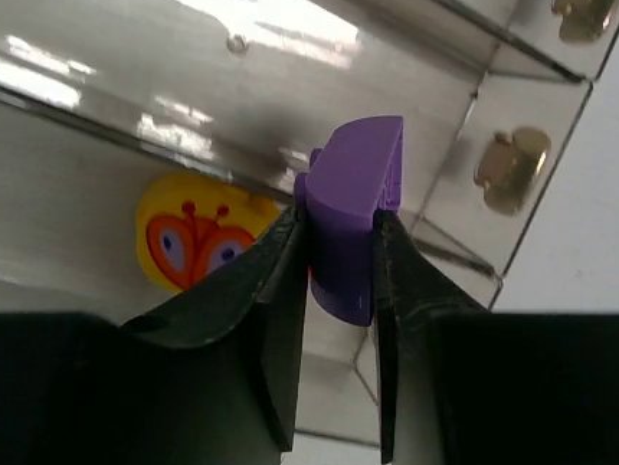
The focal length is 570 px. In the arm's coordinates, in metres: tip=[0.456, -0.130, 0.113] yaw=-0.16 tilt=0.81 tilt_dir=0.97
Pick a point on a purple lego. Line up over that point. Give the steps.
Purple lego: pixel (351, 180)
Where the gripper would land: (258, 162)
Gap right in the image ≈ 0.000 m
Gap up in the image ≈ 0.013 m, after correcting for the viewing angle (in raw pixels, the point is below the landing spot)
Image right, in the arm's axes = (cos(yaw), sin(yaw)) = (cos(-0.16), sin(-0.16)) = (0.987, -0.159)
Image up, in the arm's axes = (-sin(yaw), cos(yaw)) = (0.159, 0.987)
Move = gap right × image right + gap up × image up = 0.000 × (0.987, -0.159) + 0.013 × (0.159, 0.987) = (0.002, 0.013) m
Target = tip + move = (0.456, -0.130) + (0.002, 0.013) = (0.458, -0.117) m
Length of the move = √(0.002² + 0.013²) = 0.013 m
Already lined up (within 0.02 m)? 0.013 < 0.02, so yes
